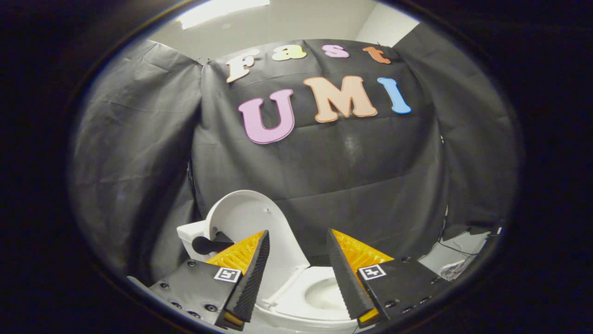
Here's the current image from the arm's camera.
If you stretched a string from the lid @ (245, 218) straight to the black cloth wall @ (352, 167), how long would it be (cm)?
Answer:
Straight line: 51.7 centimetres.
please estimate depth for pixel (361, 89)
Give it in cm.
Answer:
63.8 centimetres or so.
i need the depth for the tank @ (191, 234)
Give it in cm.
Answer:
23.8 centimetres.
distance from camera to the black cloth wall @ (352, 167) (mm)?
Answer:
674 millimetres, roughly.
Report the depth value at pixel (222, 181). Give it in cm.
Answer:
Approximately 72.0 centimetres.
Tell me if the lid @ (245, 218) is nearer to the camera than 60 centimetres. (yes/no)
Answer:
yes
